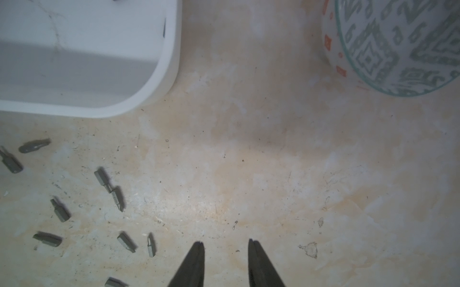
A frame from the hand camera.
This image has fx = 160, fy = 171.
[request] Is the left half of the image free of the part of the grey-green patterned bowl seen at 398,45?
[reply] Yes.
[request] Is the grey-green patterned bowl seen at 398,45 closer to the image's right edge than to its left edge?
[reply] Yes.
